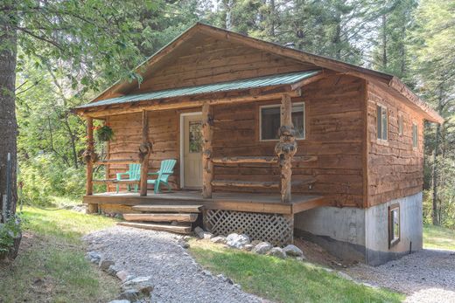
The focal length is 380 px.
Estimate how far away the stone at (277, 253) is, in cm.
632.0
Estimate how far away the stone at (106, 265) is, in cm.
499.6
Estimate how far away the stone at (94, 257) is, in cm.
536.9
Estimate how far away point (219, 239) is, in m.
6.96
